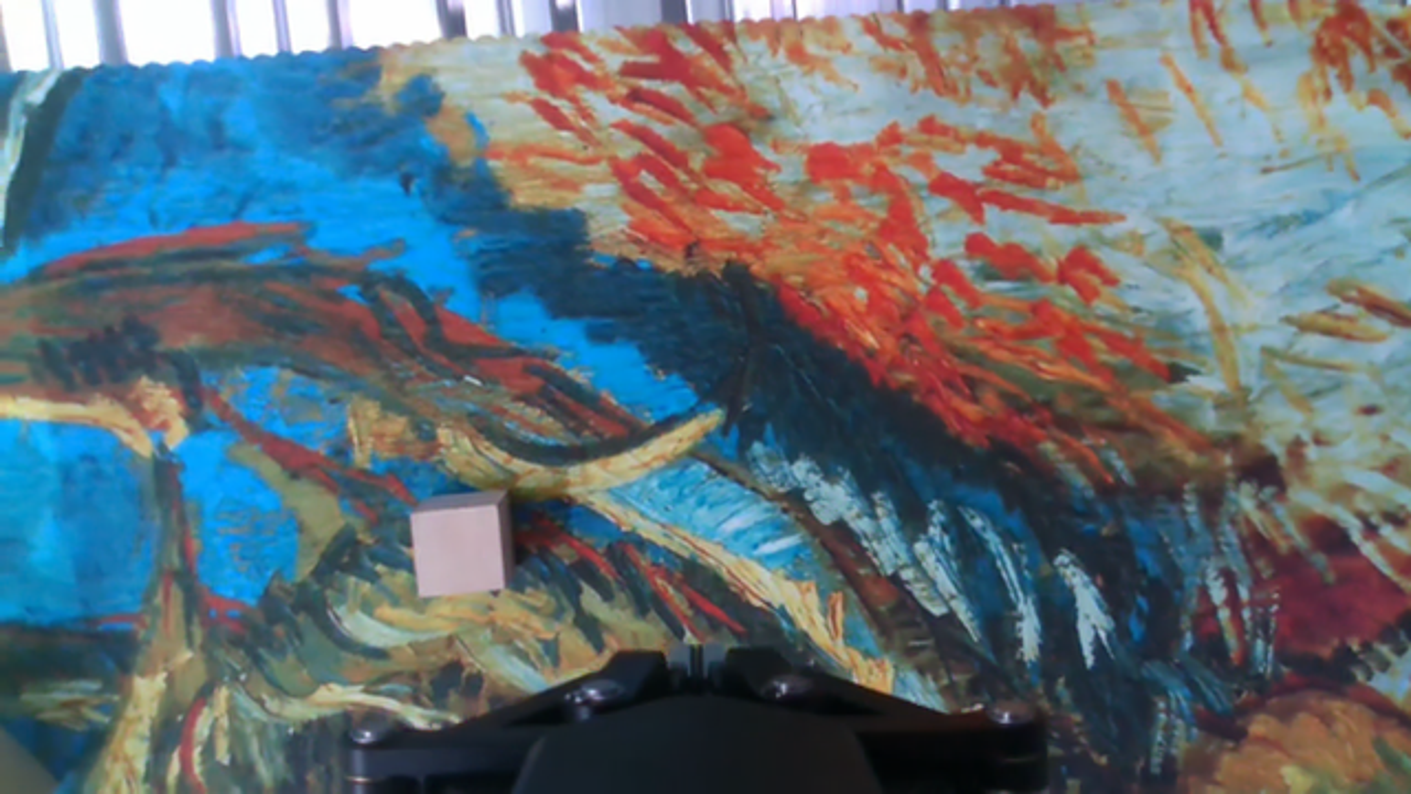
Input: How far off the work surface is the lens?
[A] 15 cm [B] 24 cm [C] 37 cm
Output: C
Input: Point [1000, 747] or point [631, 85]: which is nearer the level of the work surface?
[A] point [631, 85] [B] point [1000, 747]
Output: A
